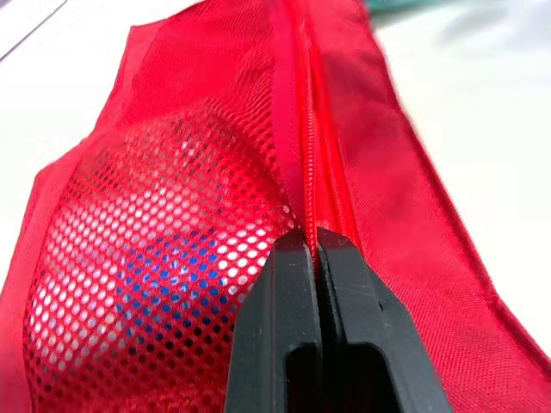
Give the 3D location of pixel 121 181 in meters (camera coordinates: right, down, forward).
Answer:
(-0.061, -0.010, 0.132)

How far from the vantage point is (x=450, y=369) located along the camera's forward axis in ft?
0.300

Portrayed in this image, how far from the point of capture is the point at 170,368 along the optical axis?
3.69 inches

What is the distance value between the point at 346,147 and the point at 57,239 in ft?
0.372

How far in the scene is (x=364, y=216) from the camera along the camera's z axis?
0.390 feet

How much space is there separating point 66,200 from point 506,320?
15.6cm

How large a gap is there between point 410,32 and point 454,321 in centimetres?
14.8

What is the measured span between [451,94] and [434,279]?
0.285 ft

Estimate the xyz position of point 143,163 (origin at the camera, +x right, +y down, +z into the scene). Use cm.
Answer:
(-5.3, -1.8, 13.4)

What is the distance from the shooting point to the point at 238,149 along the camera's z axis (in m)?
0.122

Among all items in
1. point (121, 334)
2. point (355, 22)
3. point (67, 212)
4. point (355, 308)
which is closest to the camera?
point (355, 308)

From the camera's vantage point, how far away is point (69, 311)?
104 mm

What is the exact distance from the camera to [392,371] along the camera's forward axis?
2.11 inches

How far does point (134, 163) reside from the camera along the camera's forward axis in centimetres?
13.6

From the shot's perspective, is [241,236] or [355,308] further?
[241,236]

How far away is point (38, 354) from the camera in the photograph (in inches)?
4.05

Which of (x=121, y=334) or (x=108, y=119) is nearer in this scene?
(x=121, y=334)

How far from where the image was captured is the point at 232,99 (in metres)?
0.145

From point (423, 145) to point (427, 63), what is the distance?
53 mm

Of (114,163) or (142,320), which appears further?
(114,163)

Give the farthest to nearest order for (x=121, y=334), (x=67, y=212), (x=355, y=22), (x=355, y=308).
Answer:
(x=355, y=22), (x=67, y=212), (x=121, y=334), (x=355, y=308)

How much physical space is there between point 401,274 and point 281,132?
62mm

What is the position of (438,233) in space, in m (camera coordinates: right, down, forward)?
(0.053, 0.008, 0.112)
